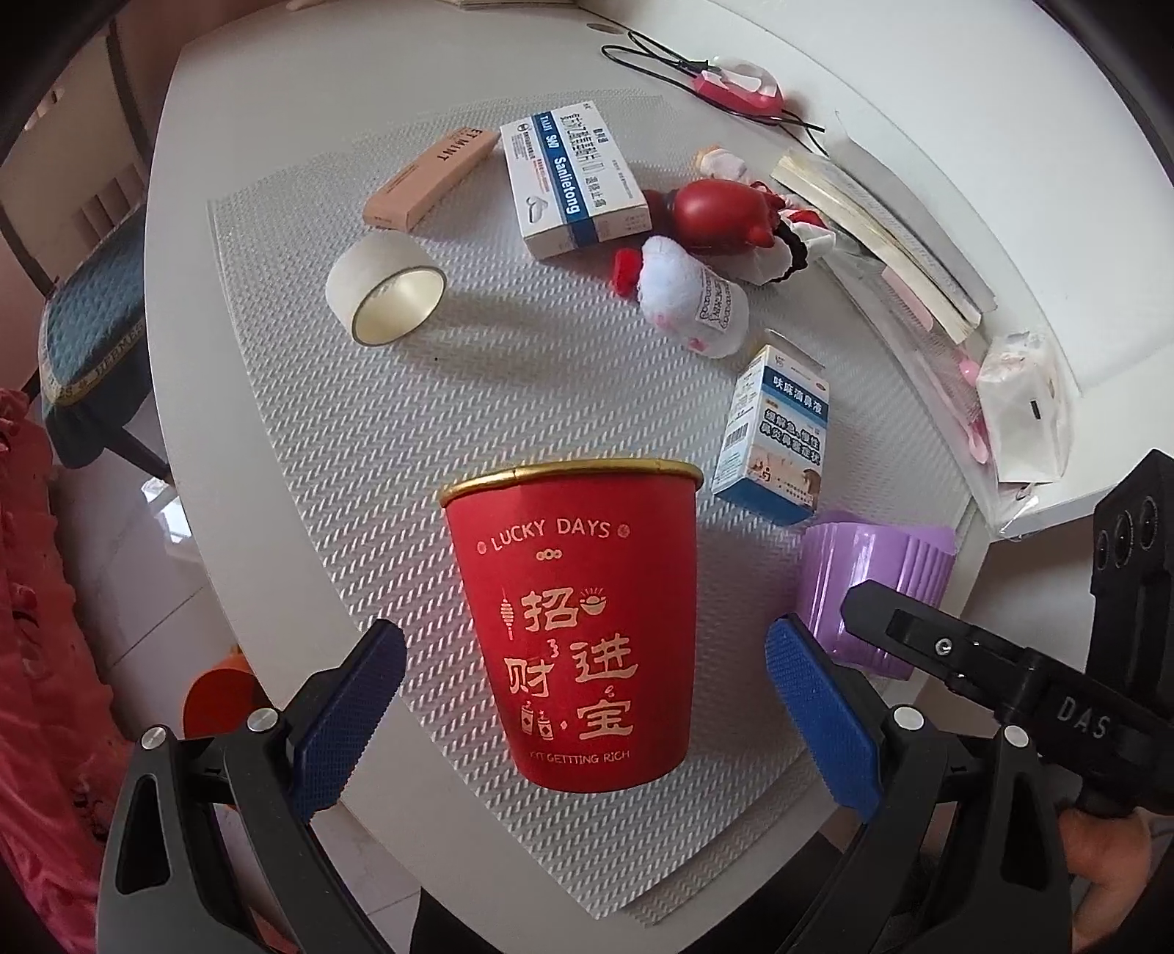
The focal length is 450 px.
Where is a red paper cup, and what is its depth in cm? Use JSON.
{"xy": [577, 558], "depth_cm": 9.5}
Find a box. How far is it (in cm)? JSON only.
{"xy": [577, 194], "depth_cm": 16.5}
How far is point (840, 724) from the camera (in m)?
0.068
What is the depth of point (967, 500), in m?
0.229
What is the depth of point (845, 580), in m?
0.134
